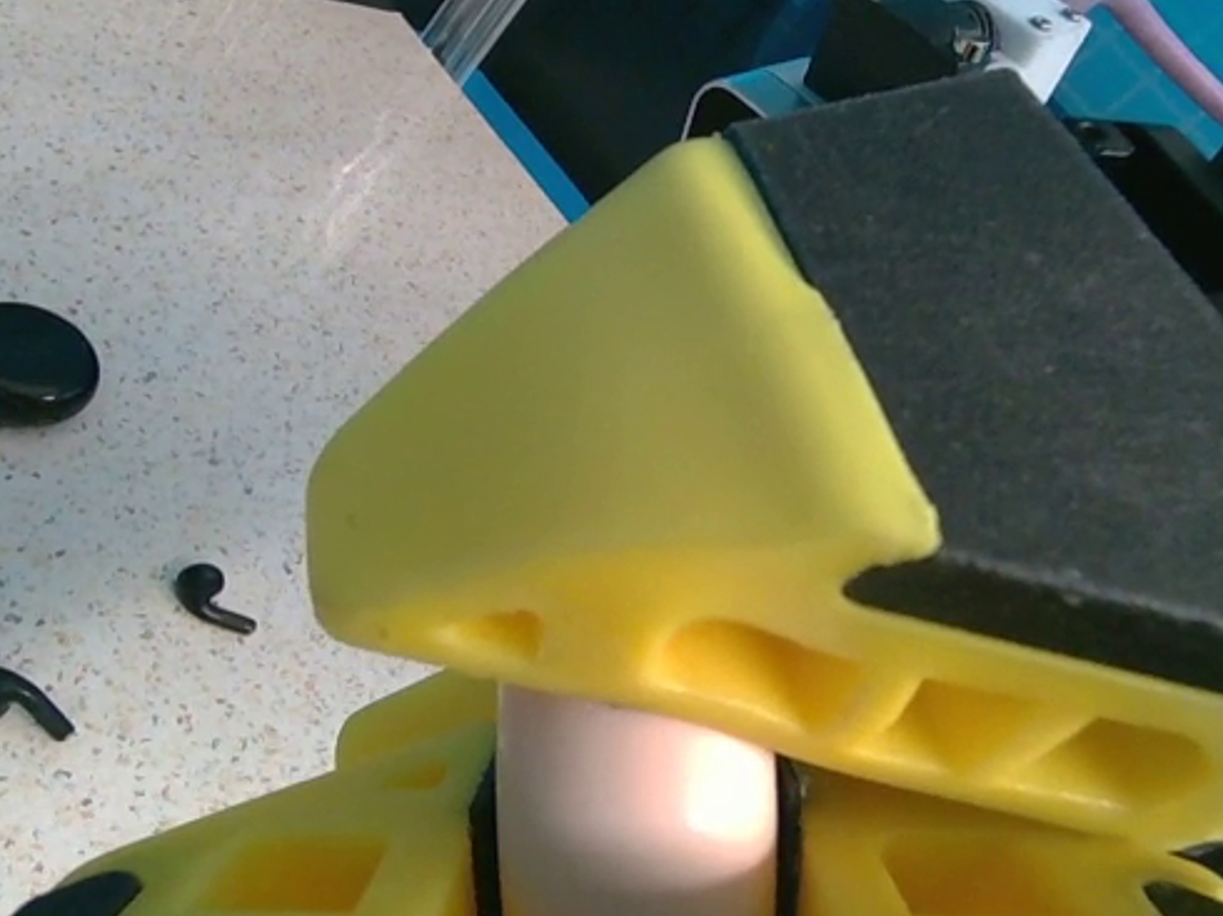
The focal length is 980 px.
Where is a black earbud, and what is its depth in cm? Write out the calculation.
Position in the image: (200, 582)
Edges: (187, 566), (230, 631)
Span in pixels = sqrt((230 - 187)^2 + (631 - 566)^2) = 78 px
True span: about 2.7 cm
Distance = focal length * true span / span in pixels = 980 * 2.7 / 78 = 33.9 cm
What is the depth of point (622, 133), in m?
0.780
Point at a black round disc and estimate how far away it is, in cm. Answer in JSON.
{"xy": [16, 360], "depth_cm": 33.2}
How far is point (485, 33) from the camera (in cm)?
80.2
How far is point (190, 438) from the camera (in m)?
0.385
